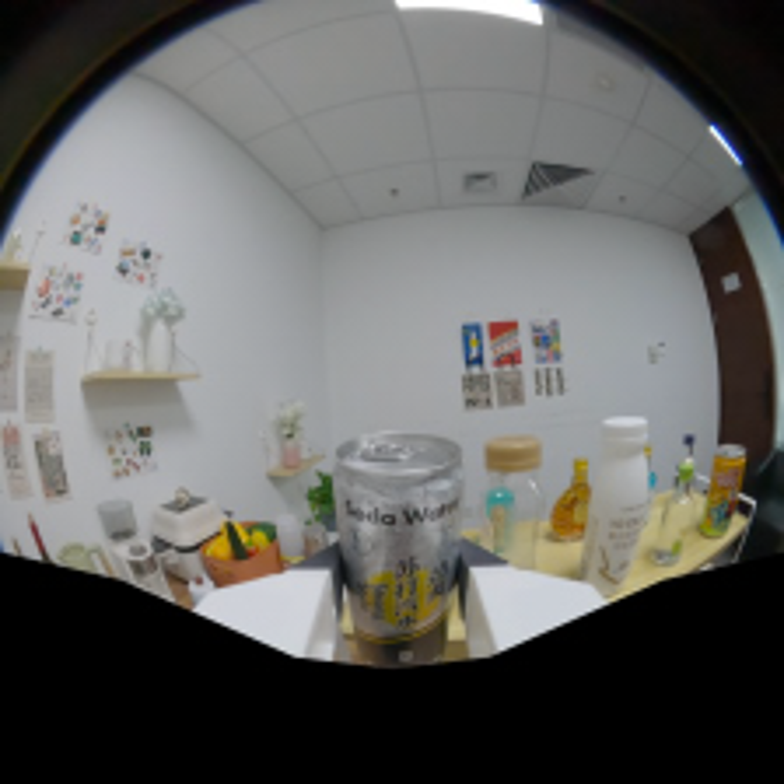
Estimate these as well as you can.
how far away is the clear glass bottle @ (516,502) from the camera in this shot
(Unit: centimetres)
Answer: I'd say 17.7 centimetres.
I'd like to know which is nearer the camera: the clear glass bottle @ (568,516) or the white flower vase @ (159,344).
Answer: Pretty sure it's the clear glass bottle.
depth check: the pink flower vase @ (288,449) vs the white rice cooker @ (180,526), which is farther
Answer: Probably the pink flower vase.
